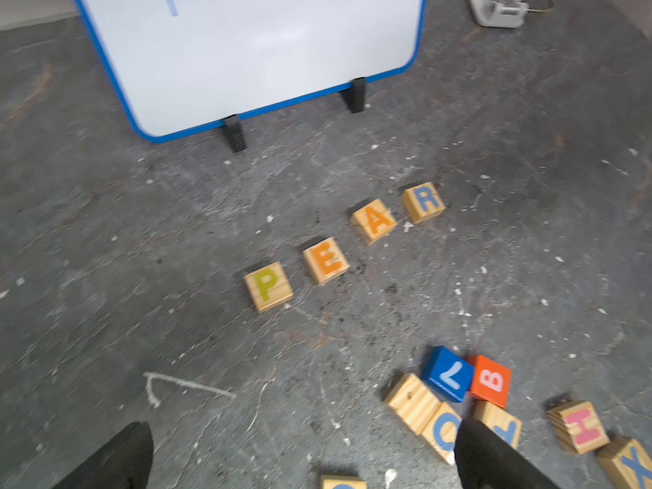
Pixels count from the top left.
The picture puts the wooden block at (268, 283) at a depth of 253mm.
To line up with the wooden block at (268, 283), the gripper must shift left.
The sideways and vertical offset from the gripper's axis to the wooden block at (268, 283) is 28mm left and 38mm down.
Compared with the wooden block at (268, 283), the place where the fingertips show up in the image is lower.
